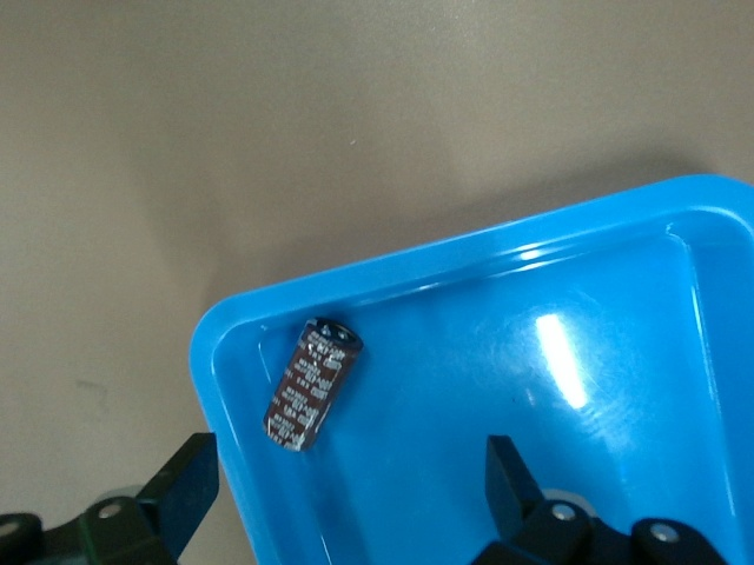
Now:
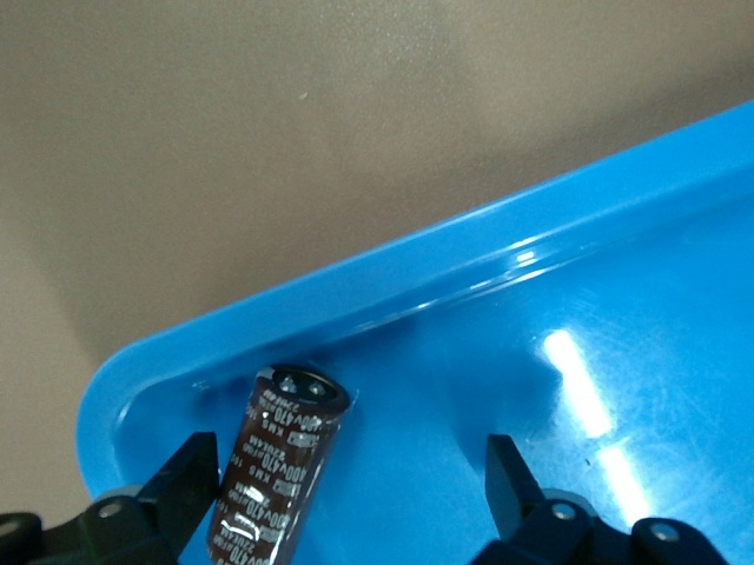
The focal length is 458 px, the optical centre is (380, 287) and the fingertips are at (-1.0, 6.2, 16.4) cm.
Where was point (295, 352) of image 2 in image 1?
[331, 311]
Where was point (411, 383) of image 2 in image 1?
[405, 337]
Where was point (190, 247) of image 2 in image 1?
[265, 235]
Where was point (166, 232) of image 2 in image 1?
[249, 224]
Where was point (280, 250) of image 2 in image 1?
[327, 243]
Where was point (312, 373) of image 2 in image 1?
[340, 325]
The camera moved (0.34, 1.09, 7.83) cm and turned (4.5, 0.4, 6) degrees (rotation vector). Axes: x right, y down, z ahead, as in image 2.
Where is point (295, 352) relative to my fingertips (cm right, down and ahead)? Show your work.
Match in image 1: (331, 311)
Lens distortion: small
Corrected for the turn = (331, 311) rotated by (-4.5, -0.4, -6) degrees = (332, 352)
Shift in x = 332 − 295 = 37 px
Pixels from centre = 332 − 380 = -48 px
Depth = (focal length × move right − pixels from centre × move ahead) ÷ shift = (458 × 0.34 − (-48) × 7.83) ÷ 37 = (155.72 − (-375.84)) ÷ 37 = 531.56 ÷ 37 = 14.4 cm
Right of the camera = (x − centre x) × depth ÷ focal length = (295 − 380) × 14.4 ÷ 458 = -2.7 cm
Down from the camera = (y − centre y) × depth ÷ focal length = (352 − 287) × 14.4 ÷ 458 = 2.0 cm
From the fingertips = (right, down, depth) − fingertips = (-2.7, 2.0, 14.4) − (-1.0, 6.2, 16.4) = (-1.7, -4.2, -2.0) cm
Would the fingertips close on that exact spot? no
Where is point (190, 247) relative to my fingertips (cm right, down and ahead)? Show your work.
Match in image 1: (265, 235)
Lens distortion: small
Corrected for the turn = (265, 235) rotated by (-4.5, -0.4, -6) degrees = (259, 283)
Shift in x = 259 − 190 = 69 px
Pixels from centre = 259 − 380 = -121 px
Depth = (focal length × move right − pixels from centre × move ahead) ÷ shift = (458 × 0.34 − (-121) × 7.83) ÷ 69 = (155.72 − (-947.43)) ÷ 69 = 1103.15 ÷ 69 = 16.0 cm
Right of the camera = (x − centre x) × depth ÷ focal length = (190 − 380) × 16.0 ÷ 458 = -6.6 cm
Down from the camera = (y − centre y) × depth ÷ focal length = (247 − 287) × 16.0 ÷ 458 = -1.4 cm
From the fingertips = (right, down, depth) − fingertips = (-6.6, -1.4, 16.0) − (-1.0, 6.2, 16.4) = (-5.6, -7.6, -0.4) cm
Would the fingertips close on that exact spot? no
